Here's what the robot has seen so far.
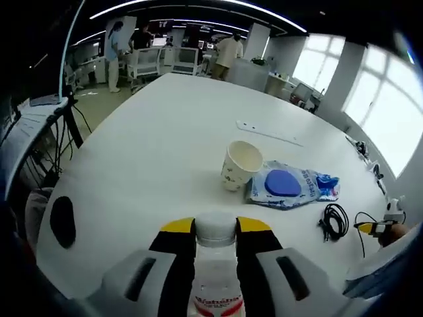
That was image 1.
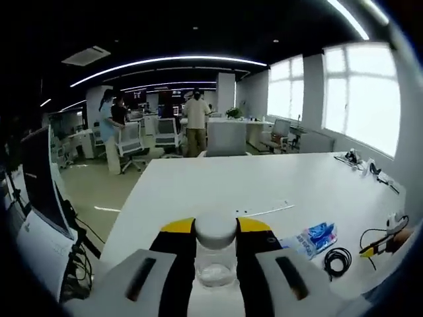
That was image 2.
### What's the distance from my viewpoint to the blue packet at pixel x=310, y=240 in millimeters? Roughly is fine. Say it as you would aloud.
three hundred four millimetres

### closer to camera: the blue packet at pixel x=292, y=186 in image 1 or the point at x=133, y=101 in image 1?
the blue packet at pixel x=292, y=186 in image 1

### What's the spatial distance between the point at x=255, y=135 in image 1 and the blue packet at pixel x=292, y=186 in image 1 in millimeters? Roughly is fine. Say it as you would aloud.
two hundred fourteen millimetres

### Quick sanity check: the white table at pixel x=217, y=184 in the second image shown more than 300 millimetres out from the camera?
yes

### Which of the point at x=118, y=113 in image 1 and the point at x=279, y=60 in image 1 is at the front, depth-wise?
the point at x=118, y=113 in image 1

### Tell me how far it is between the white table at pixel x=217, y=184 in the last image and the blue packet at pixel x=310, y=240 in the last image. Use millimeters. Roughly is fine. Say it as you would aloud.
four hundred eighty-seven millimetres

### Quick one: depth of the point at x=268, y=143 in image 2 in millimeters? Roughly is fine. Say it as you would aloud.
two thousand nine hundred ten millimetres

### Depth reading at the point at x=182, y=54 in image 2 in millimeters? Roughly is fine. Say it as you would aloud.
three thousand twenty-seven millimetres

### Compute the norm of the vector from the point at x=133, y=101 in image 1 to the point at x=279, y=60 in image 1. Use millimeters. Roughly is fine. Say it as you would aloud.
five thousand eight hundred ninety-one millimetres

